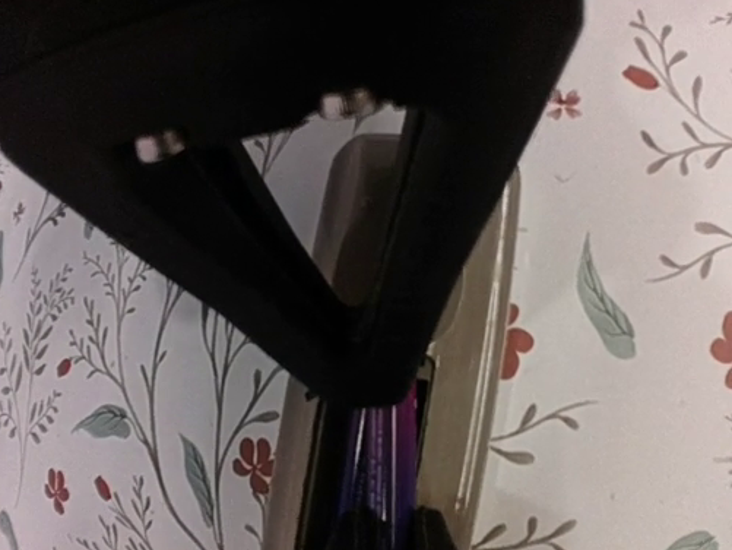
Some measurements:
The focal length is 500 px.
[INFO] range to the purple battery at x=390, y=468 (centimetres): 9.1
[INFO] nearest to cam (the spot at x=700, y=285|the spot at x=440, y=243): spot at x=440, y=243
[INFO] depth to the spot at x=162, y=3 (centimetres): 3.8
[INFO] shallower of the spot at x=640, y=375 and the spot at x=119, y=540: spot at x=640, y=375
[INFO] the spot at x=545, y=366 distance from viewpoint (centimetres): 11.2
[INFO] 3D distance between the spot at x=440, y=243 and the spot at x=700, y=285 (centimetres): 8.2
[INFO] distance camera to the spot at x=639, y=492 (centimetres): 9.7
